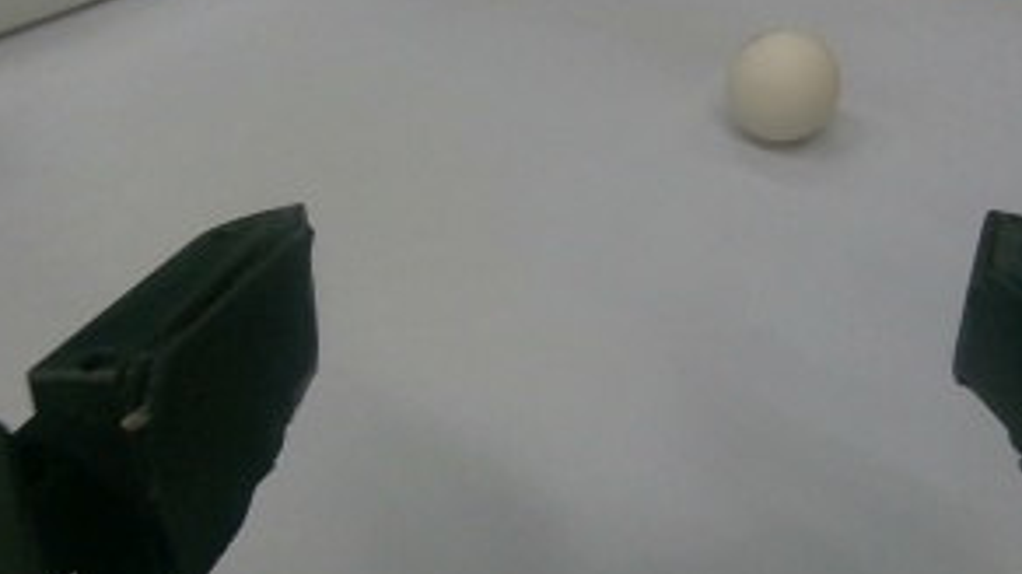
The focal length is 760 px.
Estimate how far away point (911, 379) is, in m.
0.205
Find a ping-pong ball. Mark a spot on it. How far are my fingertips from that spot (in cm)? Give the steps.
Where the fingertips would meet: pixel (618, 250), depth ~ 11.2 cm
Ping-pong ball: pixel (785, 71), depth ~ 26.4 cm
Ahead = object depth - fingertip depth = 26.4 - 11.2 = 15.2 cm
Right of the fingertips ~ 7.0 cm
Down from the fingertips ~ -5.3 cm
Distance = sqrt(ahead**2 + right**2 + down**2) = sqrt(15.2**2 + 7.0**2 + (-5.3)**2) = 17.6 cm
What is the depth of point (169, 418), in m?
0.063
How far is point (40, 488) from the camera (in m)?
0.062
